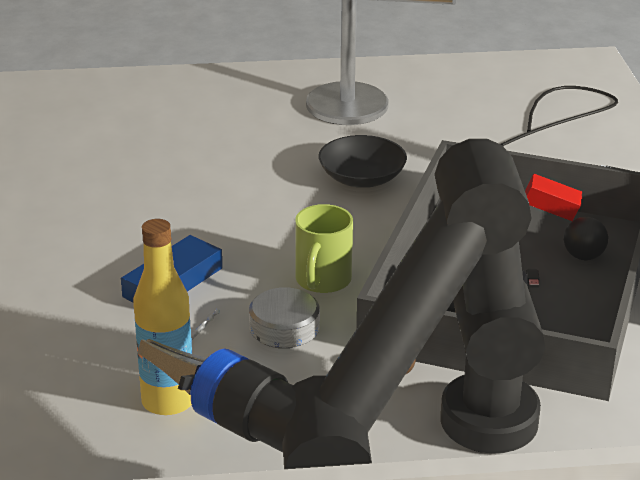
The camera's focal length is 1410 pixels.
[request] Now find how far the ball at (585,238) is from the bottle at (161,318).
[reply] I'd say 0.59 m.
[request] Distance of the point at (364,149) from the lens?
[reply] It's about 2.05 m away.
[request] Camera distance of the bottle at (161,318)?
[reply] Approximately 1.50 m.
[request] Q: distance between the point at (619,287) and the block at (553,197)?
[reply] Around 0.14 m, point to point.
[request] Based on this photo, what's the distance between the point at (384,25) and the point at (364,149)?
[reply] approx 2.27 m
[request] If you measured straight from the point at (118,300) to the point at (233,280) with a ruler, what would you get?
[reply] That's roughly 0.15 m.
